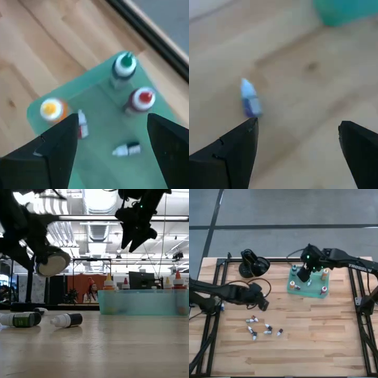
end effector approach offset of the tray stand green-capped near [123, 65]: 13.5 cm
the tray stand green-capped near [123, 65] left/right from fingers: Right by 2.1 cm
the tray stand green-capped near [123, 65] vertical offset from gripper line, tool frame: Up by 1.1 cm
